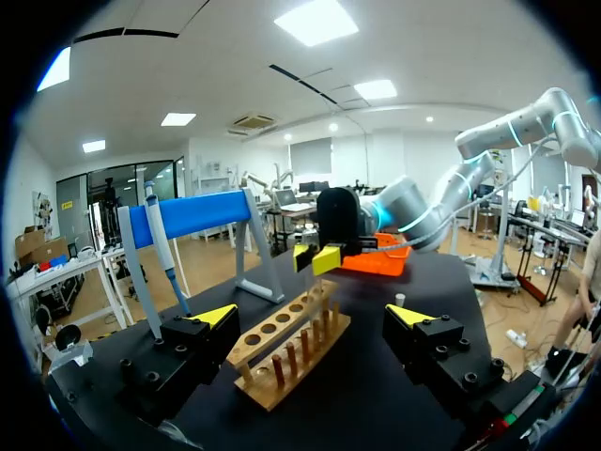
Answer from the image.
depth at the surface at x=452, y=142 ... 3.7 m
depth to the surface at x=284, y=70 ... 1.9 m
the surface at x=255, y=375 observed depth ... 0.2 m
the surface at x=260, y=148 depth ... 5.5 m
